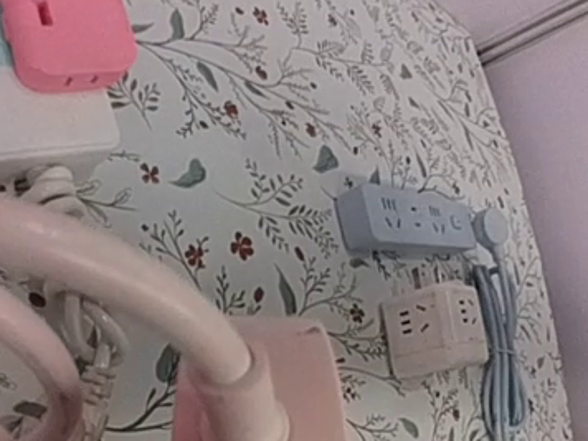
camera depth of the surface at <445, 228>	460 mm
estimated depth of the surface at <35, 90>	219 mm
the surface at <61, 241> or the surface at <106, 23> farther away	the surface at <106, 23>
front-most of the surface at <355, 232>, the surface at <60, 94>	the surface at <60, 94>
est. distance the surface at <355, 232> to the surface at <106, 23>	220 mm
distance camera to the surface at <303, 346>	99 mm
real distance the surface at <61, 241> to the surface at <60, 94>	203 mm
